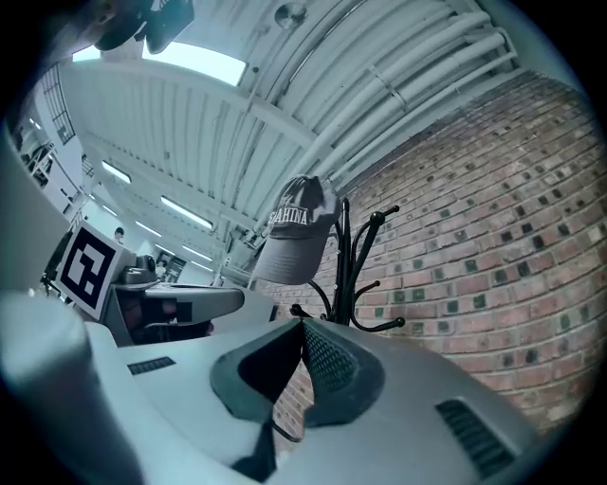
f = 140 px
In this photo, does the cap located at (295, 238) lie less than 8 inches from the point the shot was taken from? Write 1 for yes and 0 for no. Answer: 0
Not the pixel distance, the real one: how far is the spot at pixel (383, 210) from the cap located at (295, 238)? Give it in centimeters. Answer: 70.1
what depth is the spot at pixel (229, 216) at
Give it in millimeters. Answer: 2388
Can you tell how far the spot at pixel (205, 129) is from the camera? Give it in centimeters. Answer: 120.6
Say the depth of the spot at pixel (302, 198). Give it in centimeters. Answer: 27.1
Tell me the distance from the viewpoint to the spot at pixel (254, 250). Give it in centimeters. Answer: 296.3
